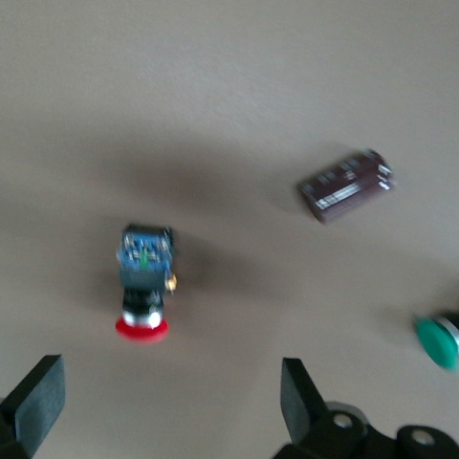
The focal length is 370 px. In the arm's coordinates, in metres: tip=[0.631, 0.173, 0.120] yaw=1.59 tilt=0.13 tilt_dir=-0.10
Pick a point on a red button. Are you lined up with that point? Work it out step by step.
Red button: pixel (144, 287)
Spot straight below the gripper: (186, 272)
Error right in the image ≈ -0.028 m
Error up in the image ≈ -0.001 m
Image right, in the arm's axes = (cos(yaw), sin(yaw)) = (cos(1.59), sin(1.59)) = (-0.019, 1.000)
Image up, in the arm's axes = (-sin(yaw), cos(yaw)) = (-1.000, -0.019)
Move = error right · image right + error up · image up = -0.028 · (-0.019, 1.000) + (-0.001) · (-1.000, -0.019) = (0.002, -0.028) m
New position = tip + move = (0.631, 0.173) + (0.002, -0.028) = (0.633, 0.145) m
Length of the move = √(0.002² + (-0.028)²) = 0.028 m
Lined up (within 0.02 m)? 0.028 ≥ 0.02, so no
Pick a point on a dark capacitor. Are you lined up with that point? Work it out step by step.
Dark capacitor: pixel (347, 185)
Spot straight below the gripper: (186, 272)
Error right in the image ≈ 0.106 m
Error up in the image ≈ 0.067 m
Image right, in the arm's axes = (cos(yaw), sin(yaw)) = (cos(1.59), sin(1.59)) = (-0.019, 1.000)
Image up, in the arm's axes = (-sin(yaw), cos(yaw)) = (-1.000, -0.019)
Move = error right · image right + error up · image up = 0.106 · (-0.019, 1.000) + 0.067 · (-1.000, -0.019) = (-0.069, 0.105) m
New position = tip + move = (0.631, 0.173) + (-0.069, 0.105) = (0.562, 0.278) m
Length of the move = √((-0.069)² + 0.105²) = 0.126 m
Lined up (within 0.02 m)? 0.126 ≥ 0.02, so no
